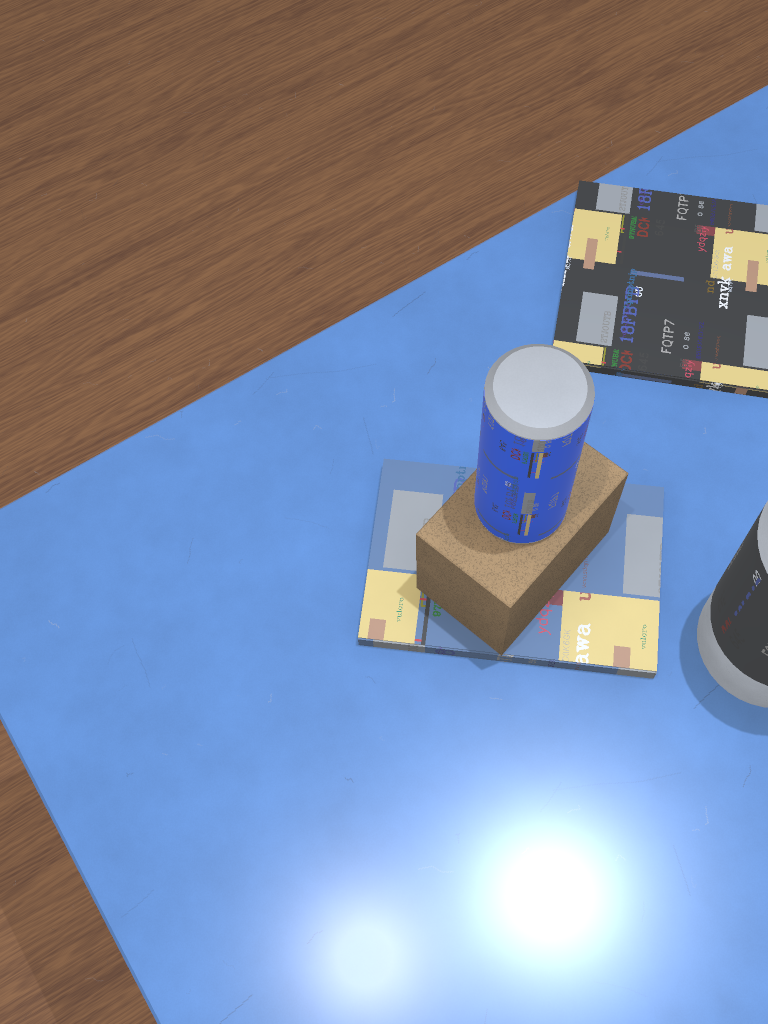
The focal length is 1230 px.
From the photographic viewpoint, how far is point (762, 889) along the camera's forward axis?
0.71 meters

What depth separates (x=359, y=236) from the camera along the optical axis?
195.6 centimetres

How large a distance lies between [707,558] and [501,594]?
184 mm

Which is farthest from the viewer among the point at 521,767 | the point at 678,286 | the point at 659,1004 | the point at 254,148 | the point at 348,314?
the point at 254,148

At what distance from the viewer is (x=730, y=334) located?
85.7 centimetres

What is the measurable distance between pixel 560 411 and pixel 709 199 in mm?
405

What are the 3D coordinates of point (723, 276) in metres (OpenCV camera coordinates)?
(0.243, -0.168, 0.877)

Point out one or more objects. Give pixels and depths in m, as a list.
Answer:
- can (531, 440): 0.580 m

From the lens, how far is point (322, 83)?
209.0cm

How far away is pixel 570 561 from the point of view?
74.6 centimetres

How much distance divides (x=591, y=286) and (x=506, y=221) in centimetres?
112.5

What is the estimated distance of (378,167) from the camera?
2.01 metres

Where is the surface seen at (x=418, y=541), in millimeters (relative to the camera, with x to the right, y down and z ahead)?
(20, 17, 710)

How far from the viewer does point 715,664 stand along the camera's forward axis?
751 mm

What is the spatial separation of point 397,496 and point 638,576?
0.16 m

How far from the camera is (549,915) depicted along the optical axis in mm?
710

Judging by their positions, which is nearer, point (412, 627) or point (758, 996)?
point (758, 996)

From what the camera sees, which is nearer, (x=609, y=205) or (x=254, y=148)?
(x=609, y=205)
